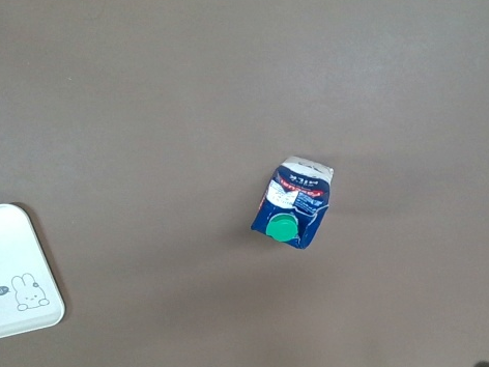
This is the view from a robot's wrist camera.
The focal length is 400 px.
Q1. the green cap at (282, 225) how wide
Give it in cm. Use a full sentence.
A1. The width across the green cap at (282, 225) works out to 3.4 cm.

Q2. In this picture, how far from the camera is the green cap at (282, 225), in cm? Use a full sentence.
A2. The distance between the camera and the green cap at (282, 225) comes out to 44.9 cm.

